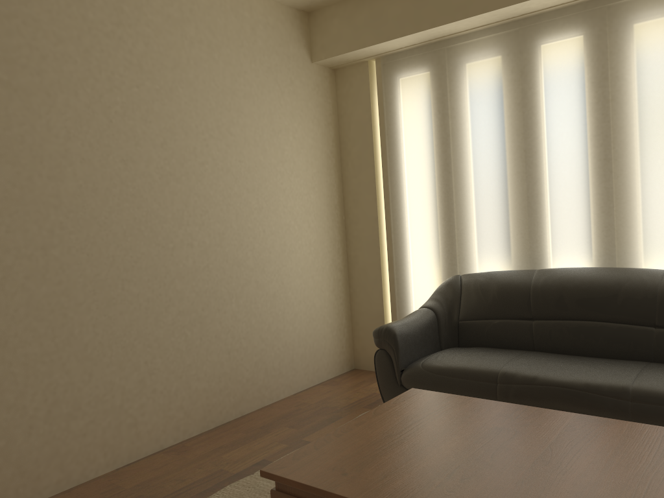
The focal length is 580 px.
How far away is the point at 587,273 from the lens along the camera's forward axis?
3477 millimetres

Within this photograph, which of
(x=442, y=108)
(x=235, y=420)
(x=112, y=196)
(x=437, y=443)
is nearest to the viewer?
(x=437, y=443)

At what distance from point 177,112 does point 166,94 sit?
0.40 ft

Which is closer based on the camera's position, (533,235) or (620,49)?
(620,49)

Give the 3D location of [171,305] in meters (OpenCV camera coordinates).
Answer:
(-1.00, 0.35, 3.58)

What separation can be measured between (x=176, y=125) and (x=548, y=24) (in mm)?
2510

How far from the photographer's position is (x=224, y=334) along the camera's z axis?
391 cm

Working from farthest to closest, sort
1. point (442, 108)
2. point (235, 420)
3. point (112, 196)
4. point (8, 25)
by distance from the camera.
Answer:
point (442, 108)
point (235, 420)
point (112, 196)
point (8, 25)

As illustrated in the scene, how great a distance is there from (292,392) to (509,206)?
83.8 inches

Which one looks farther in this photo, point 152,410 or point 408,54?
point 408,54

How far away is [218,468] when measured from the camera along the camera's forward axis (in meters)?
3.19

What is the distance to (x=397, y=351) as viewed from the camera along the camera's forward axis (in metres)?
3.51

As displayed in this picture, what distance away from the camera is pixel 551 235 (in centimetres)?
389

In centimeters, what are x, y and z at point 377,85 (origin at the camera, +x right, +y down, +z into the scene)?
(37, -133, 466)

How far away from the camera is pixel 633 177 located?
3545 mm

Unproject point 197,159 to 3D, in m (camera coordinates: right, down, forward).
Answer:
(-0.88, -0.58, 3.76)

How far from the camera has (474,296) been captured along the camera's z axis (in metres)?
3.85

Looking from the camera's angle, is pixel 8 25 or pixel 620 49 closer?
pixel 8 25

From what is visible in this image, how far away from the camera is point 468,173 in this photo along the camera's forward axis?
4.22m

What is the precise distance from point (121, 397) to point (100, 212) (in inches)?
42.0

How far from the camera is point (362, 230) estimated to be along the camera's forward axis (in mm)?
4878

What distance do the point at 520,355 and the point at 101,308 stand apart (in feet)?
7.91

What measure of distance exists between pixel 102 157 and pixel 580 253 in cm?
302
